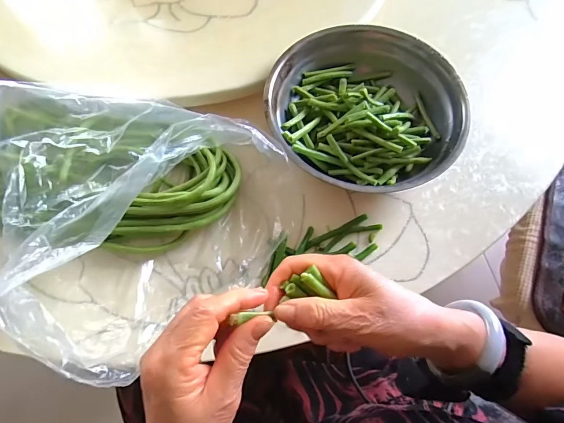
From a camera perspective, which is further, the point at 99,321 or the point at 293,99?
the point at 293,99

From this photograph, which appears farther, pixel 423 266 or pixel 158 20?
pixel 158 20

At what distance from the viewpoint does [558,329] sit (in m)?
0.613

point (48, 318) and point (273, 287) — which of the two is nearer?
point (273, 287)

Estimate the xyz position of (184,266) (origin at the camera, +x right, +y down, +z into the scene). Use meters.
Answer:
(-0.105, 0.060, 0.378)

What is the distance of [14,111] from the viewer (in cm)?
41.3

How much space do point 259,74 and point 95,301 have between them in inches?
12.26

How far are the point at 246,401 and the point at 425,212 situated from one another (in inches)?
14.78

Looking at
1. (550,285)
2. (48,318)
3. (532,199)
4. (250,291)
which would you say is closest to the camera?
(250,291)

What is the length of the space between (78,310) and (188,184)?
169 mm

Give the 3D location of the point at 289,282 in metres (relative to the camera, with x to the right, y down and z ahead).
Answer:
(0.006, 0.052, 0.256)

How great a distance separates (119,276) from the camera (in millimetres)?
376

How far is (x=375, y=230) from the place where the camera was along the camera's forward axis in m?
0.386

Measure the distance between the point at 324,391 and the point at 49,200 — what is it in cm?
38.6

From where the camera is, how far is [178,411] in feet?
0.679

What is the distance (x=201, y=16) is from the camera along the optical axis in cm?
45.9

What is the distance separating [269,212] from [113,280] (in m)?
0.182

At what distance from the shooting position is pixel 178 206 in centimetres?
35.1

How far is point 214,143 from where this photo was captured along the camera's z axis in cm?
39.4

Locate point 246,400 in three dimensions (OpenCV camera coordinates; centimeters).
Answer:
(-5.3, 28.1, 51.6)

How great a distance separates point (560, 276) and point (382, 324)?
59.1 cm

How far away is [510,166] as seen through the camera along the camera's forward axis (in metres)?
0.413

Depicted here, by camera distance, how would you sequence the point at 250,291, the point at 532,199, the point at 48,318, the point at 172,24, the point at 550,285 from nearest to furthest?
the point at 250,291 < the point at 48,318 < the point at 532,199 < the point at 172,24 < the point at 550,285
